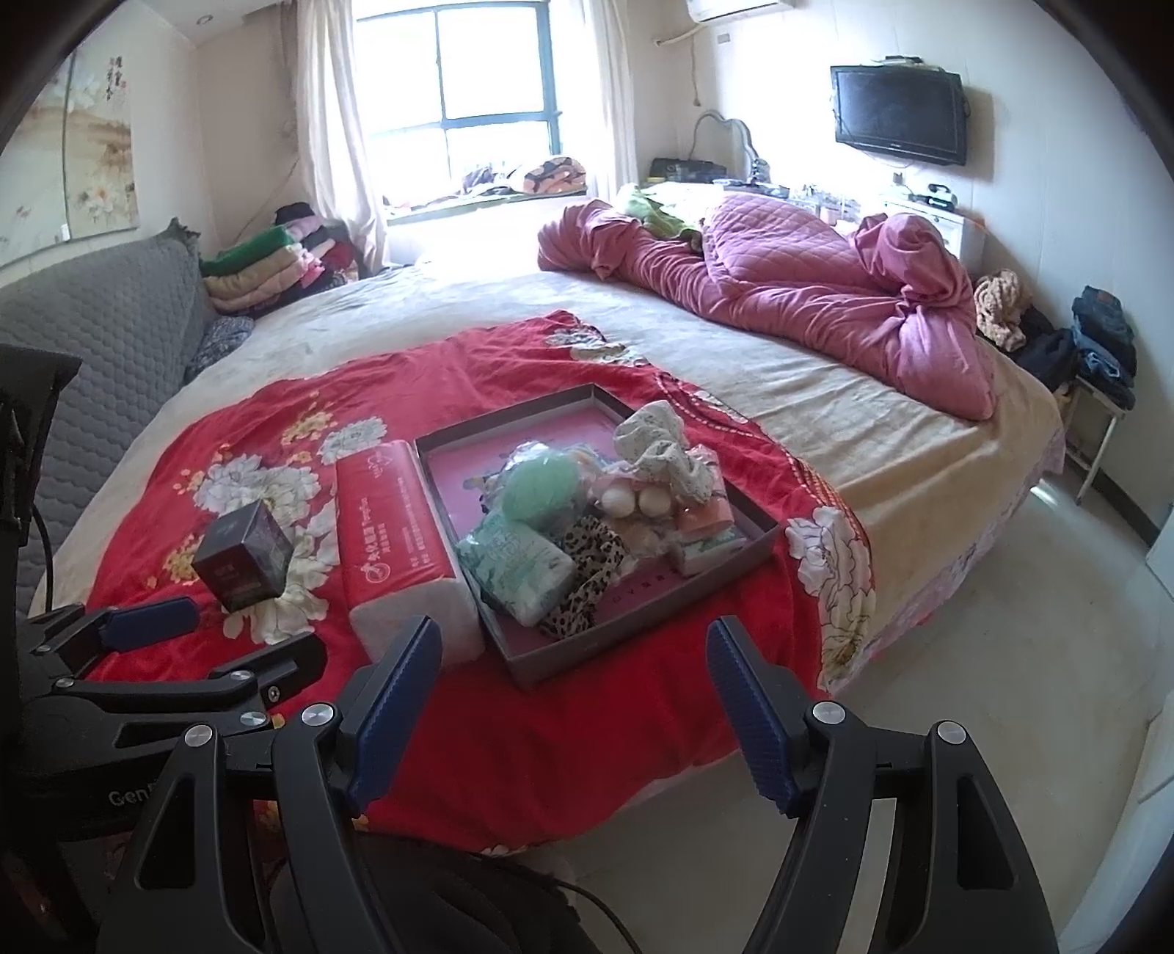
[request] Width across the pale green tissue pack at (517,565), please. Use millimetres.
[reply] about 54 millimetres
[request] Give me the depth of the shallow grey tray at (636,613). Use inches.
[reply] about 11.0 inches
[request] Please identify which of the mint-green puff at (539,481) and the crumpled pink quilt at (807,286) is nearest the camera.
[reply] the mint-green puff
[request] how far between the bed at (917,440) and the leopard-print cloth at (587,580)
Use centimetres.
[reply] about 47.4 centimetres
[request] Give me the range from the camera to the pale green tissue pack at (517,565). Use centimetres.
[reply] about 28.4 centimetres
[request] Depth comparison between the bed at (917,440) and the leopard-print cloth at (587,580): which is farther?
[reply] the bed
